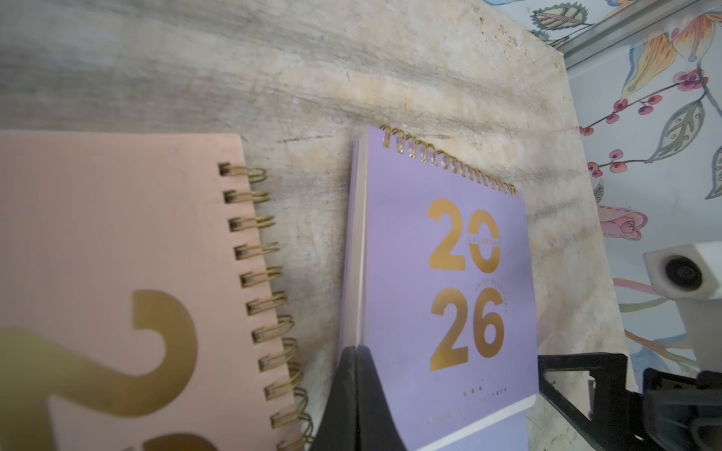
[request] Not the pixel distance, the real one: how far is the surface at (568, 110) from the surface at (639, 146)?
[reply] roughly 127 millimetres
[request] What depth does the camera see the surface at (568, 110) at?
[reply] roughly 337 millimetres
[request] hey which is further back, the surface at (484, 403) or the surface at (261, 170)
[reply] the surface at (484, 403)
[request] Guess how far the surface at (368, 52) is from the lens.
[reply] roughly 144 millimetres
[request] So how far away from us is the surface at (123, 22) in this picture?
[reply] roughly 83 millimetres
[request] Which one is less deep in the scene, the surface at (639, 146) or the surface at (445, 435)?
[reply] the surface at (445, 435)
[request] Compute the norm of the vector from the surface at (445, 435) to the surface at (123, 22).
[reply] roughly 200 millimetres
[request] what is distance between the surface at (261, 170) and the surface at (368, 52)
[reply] roughly 94 millimetres
